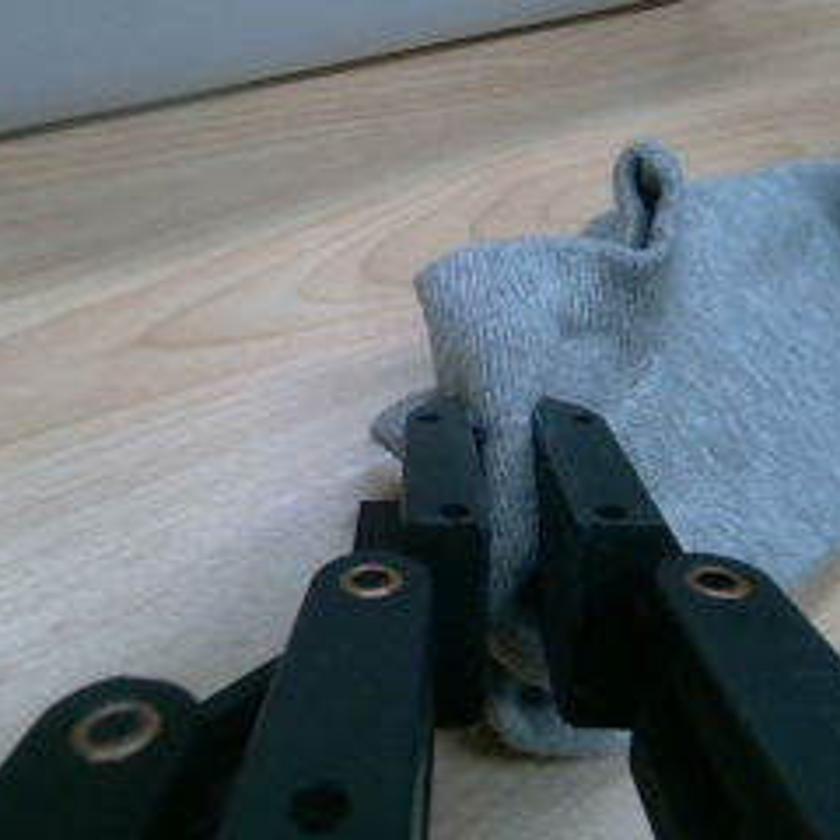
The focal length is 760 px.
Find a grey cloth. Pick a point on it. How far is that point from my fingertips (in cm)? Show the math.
Where the fingertips would meet: at (488, 471), depth ≈ 11.4 cm
Grey cloth: at (785, 376), depth ≈ 13.5 cm
Forward = object depth - fingertip depth = 13.5 - 11.4 = 2.1 cm
Right of the fingertips ≈ 5.5 cm
Down from the fingertips ≈ -1.5 cm
Total distance = √(forward² + right² + down²) = √(2.1² + 5.5² + (-1.5)²) = 6.1 cm
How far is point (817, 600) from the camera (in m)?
0.13
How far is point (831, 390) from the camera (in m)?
0.14
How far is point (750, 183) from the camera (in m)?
0.17
